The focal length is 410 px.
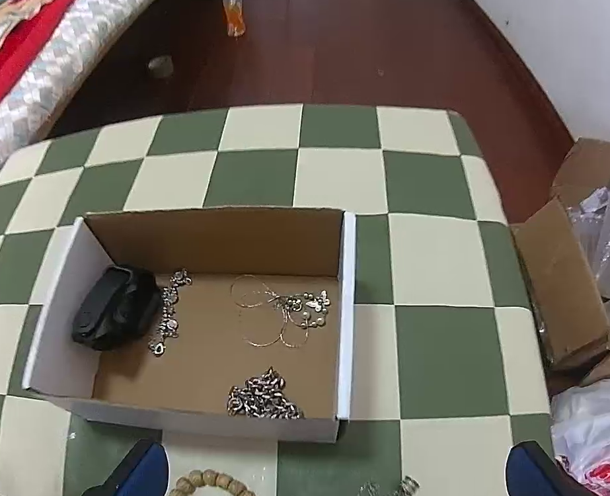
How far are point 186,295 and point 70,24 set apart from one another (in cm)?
77.4

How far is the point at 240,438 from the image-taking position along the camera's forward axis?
0.23 m

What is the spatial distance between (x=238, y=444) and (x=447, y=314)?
6.58 inches

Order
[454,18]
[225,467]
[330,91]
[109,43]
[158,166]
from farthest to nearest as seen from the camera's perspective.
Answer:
[454,18] > [330,91] > [109,43] > [158,166] > [225,467]

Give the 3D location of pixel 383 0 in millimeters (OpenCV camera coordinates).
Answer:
(347, -1243, 1716)

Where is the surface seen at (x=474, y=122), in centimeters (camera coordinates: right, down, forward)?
(49.8, -40.1, 112.2)

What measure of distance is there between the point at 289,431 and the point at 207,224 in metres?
0.13

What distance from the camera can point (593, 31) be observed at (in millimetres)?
793

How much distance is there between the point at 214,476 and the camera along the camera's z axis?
21.4 cm

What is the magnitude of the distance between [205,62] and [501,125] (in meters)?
1.03

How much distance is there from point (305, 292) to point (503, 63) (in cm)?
154.9

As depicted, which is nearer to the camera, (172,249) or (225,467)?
(225,467)

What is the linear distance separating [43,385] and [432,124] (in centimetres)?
40.5

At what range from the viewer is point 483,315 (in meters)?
0.27

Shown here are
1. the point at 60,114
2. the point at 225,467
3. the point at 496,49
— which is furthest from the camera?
the point at 496,49

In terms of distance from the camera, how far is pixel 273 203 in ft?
1.10

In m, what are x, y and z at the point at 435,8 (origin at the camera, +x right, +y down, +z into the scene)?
(0.595, -1.208, 1.681)

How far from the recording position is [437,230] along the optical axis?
0.32 meters

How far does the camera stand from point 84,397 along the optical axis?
0.23 m

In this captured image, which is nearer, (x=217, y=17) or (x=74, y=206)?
(x=74, y=206)

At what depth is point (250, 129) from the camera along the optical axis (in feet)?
1.30

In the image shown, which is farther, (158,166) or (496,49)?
(496,49)

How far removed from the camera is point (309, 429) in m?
0.19
